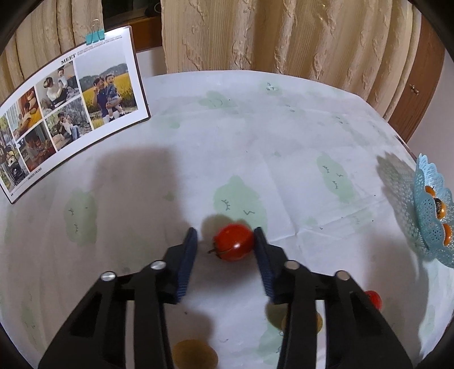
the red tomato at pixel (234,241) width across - 1.1 inches
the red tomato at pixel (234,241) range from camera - 4.2 inches
